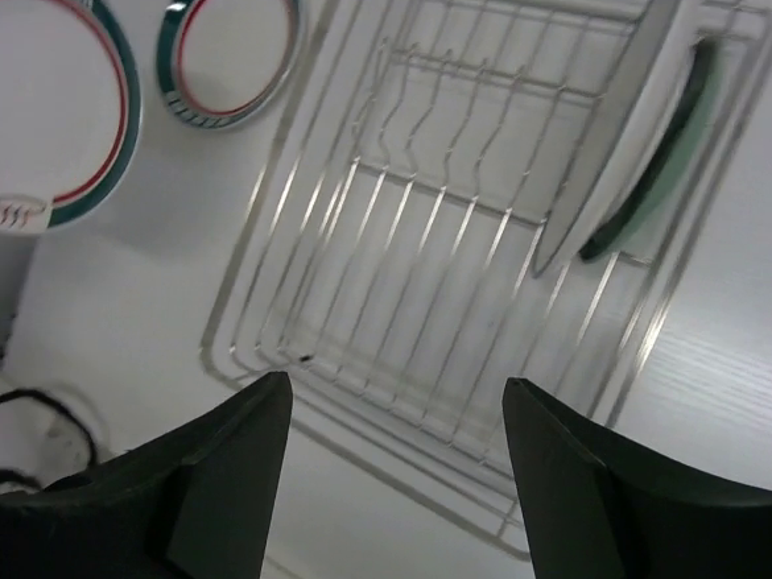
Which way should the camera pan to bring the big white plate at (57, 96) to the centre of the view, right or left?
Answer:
left
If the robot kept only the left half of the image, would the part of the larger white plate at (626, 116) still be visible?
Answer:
no
